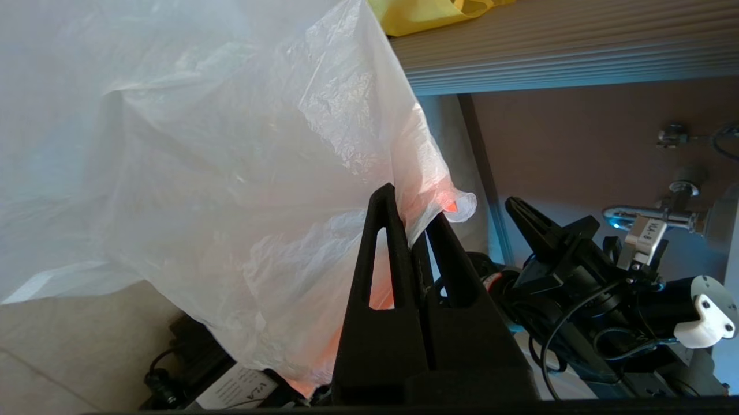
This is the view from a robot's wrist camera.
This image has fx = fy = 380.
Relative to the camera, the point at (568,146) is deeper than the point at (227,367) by 512 mm.
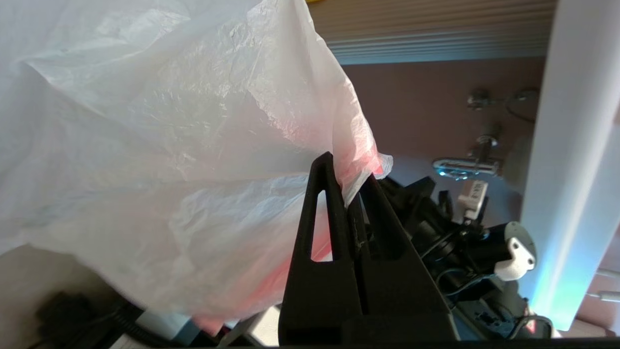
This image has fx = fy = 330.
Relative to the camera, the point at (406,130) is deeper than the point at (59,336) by 613 mm.
